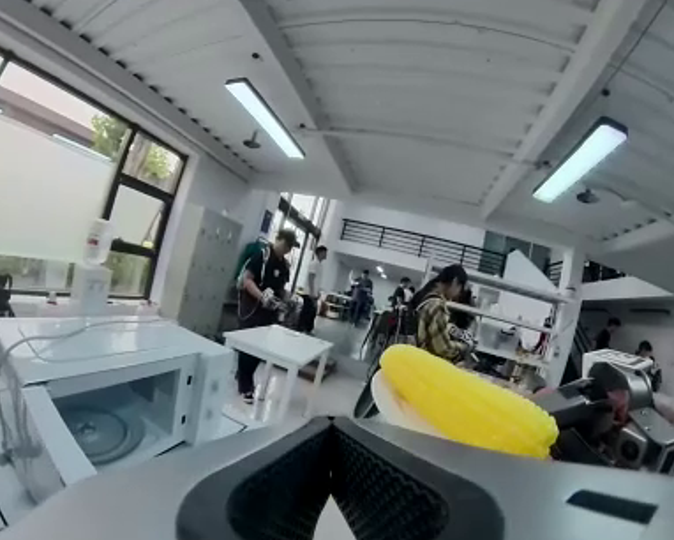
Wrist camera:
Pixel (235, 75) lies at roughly 2.12 m from the camera.
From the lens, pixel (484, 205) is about 3.38 m away.
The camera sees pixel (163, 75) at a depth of 2.14 m.
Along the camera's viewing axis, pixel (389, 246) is 5.15 m out.
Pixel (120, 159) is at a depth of 2.61 m.
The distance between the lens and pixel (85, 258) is 2.03 m.
